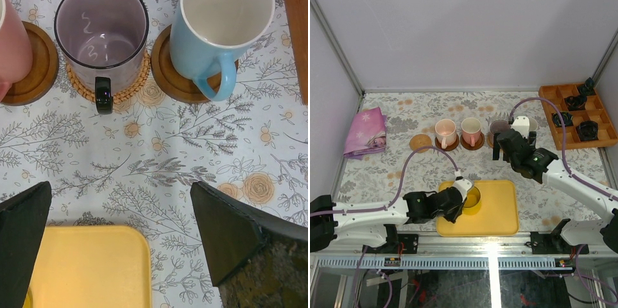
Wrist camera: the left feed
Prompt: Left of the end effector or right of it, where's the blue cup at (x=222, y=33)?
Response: Right.

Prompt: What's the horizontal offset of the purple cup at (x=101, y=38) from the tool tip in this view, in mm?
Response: 26 millimeters to the left.

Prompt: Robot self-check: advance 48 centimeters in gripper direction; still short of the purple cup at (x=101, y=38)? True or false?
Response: False.

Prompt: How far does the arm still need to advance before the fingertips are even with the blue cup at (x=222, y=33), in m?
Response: 0.208 meters.

